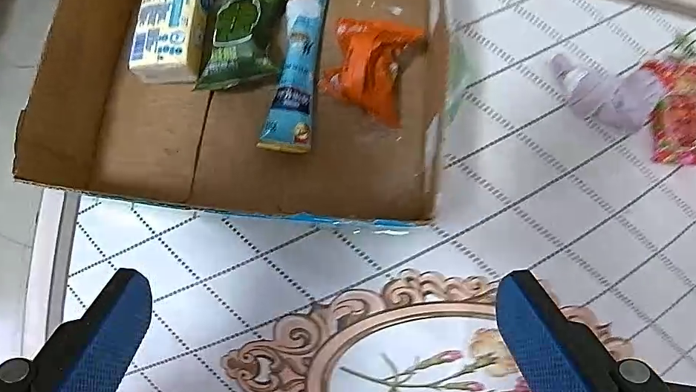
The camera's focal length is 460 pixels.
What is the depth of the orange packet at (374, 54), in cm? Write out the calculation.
Actual size ≈ 8.0 cm
Edges: (359, 109), (384, 19)
Size in the image = √((384 − 359)² + (109 − 19)²) = 93 px
Depth = focal length × actual size / size in the image = 460 × 8.0 / 93 = 39.6 cm
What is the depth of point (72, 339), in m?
0.081
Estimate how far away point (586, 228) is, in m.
0.359
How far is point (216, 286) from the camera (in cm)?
39.3
